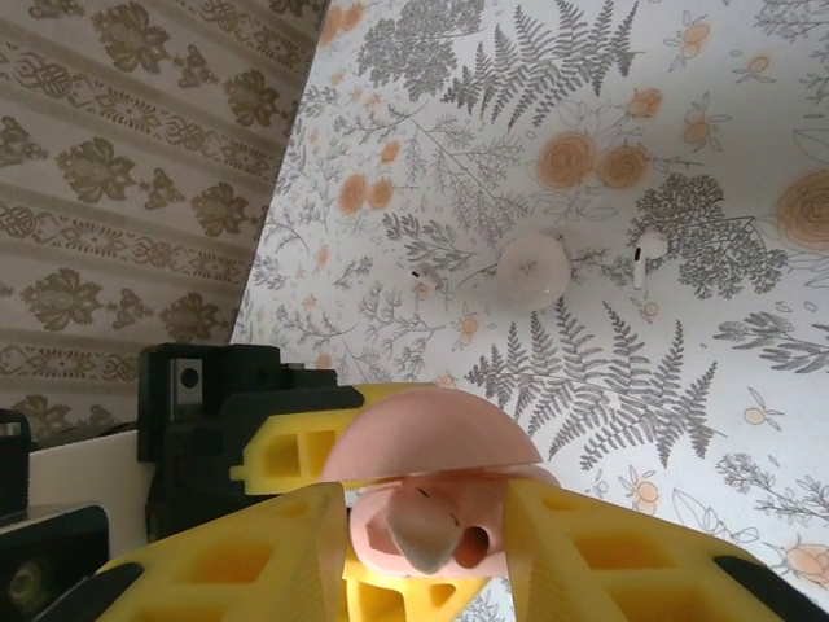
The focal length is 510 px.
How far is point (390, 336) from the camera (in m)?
0.420
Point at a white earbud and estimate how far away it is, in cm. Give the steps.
Position in the image: (652, 245)
Opposite edges: (633, 275), (660, 232)
Span in the image = √((660 − 633)² + (275 − 232)²) = 51 px
Actual span ≈ 2.7 cm
Depth = focal length × actual span ÷ span in the image = 510 × 2.7 ÷ 51 = 27.0 cm
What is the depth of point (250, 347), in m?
0.166
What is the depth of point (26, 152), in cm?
48.2
